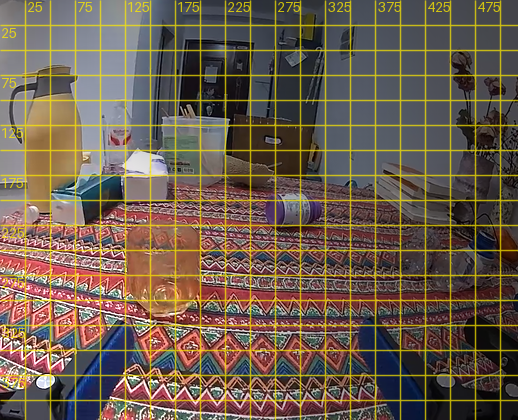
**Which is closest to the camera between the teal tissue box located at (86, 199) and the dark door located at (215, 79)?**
teal tissue box

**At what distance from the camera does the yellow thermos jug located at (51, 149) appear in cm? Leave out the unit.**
43.7

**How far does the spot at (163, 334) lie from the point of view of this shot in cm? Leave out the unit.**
24.9

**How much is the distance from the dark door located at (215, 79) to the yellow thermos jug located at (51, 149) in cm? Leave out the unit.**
466.2

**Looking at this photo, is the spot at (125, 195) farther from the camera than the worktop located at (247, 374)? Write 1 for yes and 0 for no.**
1

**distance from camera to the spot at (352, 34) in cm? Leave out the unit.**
203.9

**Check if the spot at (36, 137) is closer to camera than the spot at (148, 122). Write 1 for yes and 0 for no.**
1

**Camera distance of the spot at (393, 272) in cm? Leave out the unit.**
41.9

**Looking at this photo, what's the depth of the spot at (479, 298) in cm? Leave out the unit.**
36.3

